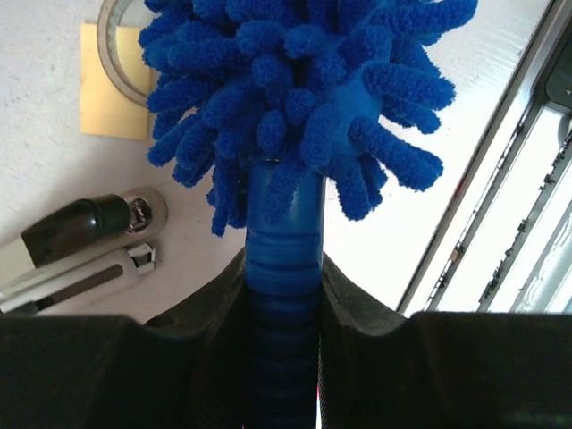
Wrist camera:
<question>Determine whether point 177,149 or point 138,126 is closer to the camera. Answer in JSON.</question>
<answer>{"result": "point 177,149"}</answer>
<question>How far is point 406,299 beyond point 214,78 as seen from the camera? Report lengths in cm. Answer in JSON.</question>
<answer>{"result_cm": 14.2}</answer>
<question>Depth reading at point 476,286? Report lengths in cm. Answer in JSON.</question>
<answer>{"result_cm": 23.2}</answer>
<question>What depth does the camera see point 469,172 at? Report lengths in cm. Answer in JSON.</question>
<answer>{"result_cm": 22.5}</answer>
<question>Depth of point 135,224 from the viewer? Report lengths in cm. Answer in JSON.</question>
<answer>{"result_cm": 24.2}</answer>
<question>Find the real distance, not the image one, between point 138,126 and point 214,78. Report lengths in cm. Answer in JSON.</question>
<answer>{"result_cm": 17.8}</answer>
